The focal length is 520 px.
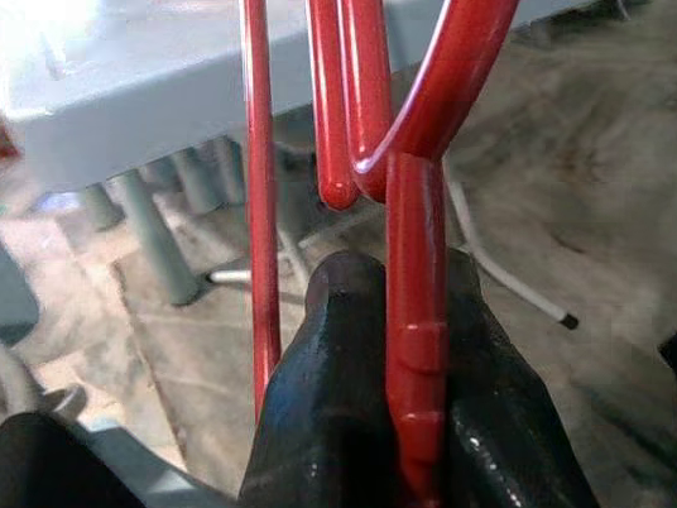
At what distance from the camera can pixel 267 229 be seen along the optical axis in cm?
13.1

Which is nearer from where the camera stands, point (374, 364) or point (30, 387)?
point (374, 364)

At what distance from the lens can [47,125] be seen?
227mm

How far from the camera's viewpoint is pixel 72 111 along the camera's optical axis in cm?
22.8

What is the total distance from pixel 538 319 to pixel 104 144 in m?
0.922

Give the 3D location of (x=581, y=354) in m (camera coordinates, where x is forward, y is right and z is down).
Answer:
(0.928, 0.444, 0.184)

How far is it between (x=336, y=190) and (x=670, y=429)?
0.954 metres

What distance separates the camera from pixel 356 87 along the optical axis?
8.3cm

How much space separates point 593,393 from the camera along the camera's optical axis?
87.6 cm

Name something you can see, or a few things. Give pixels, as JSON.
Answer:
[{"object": "hanger", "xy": [414, 244]}]

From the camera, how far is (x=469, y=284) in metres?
0.079

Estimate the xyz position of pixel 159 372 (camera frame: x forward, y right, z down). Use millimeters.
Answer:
(1046, -356, 237)

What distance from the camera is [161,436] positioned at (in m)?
0.943

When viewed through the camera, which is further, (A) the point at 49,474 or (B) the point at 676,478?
(B) the point at 676,478

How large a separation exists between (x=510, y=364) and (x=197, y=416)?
3.228ft

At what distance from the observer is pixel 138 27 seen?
0.301 meters

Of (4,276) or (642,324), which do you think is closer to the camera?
(4,276)

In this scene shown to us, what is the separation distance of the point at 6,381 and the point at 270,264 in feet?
0.978
